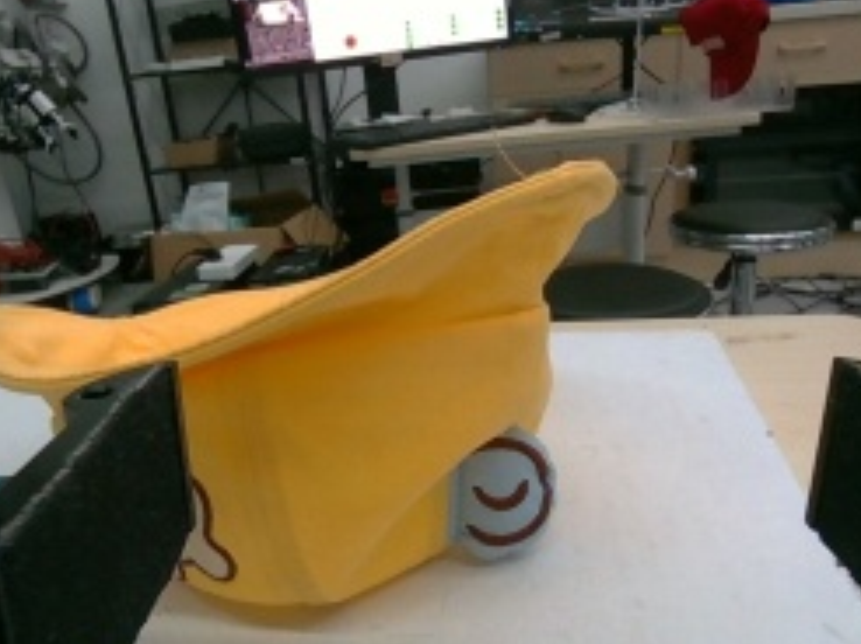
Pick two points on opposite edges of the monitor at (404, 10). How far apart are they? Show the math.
Physical span: about 60.7 cm
Edge pixels: (232, 10), (505, 10)
Apparent span = 505 - 232 = 273 px
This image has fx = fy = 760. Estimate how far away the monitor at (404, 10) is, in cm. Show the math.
Distance = focal length * physical span / apparent span = 760 * 60.7 / 273 = 169.0 cm
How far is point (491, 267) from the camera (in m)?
0.20
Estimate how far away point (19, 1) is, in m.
3.15
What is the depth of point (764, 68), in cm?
236.1
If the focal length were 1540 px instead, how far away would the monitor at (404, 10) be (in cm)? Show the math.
Distance = focal length * physical span / apparent span = 1540 * 60.7 / 273 = 342.4 cm
